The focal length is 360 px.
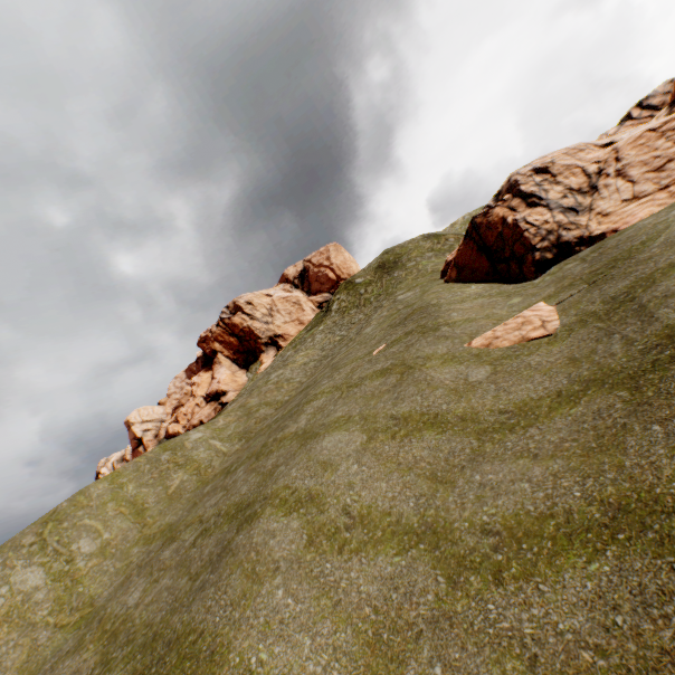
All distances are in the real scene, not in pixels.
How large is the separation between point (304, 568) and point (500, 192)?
24.0 metres

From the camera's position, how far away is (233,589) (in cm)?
732

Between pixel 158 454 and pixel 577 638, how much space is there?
74.3 feet

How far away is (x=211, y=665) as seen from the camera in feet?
19.4

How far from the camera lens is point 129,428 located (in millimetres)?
55789

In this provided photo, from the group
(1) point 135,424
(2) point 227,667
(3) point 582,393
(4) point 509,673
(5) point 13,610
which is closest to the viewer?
(4) point 509,673

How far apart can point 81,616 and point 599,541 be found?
16054 mm

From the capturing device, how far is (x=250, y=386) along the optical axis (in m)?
38.2

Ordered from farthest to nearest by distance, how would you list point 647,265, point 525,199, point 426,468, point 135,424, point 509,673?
point 135,424, point 525,199, point 647,265, point 426,468, point 509,673

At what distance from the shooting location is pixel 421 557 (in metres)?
6.08

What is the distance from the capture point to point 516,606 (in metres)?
4.51

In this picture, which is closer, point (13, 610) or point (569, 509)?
point (569, 509)

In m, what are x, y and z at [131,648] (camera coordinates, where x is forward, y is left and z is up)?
(8.37, 4.72, -7.13)

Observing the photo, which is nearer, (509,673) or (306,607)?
(509,673)

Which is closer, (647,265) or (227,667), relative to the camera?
(227,667)

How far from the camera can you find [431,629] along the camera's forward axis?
489 cm

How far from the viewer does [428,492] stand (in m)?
7.41

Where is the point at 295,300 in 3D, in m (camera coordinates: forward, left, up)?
(50.97, 5.98, 5.35)

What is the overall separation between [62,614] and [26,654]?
1.27 m

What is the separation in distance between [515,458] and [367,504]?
325 cm

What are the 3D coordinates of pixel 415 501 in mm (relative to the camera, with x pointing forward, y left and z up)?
(7324, -1583, -3335)

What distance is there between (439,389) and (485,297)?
8.18m

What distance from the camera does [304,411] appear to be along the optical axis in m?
15.9
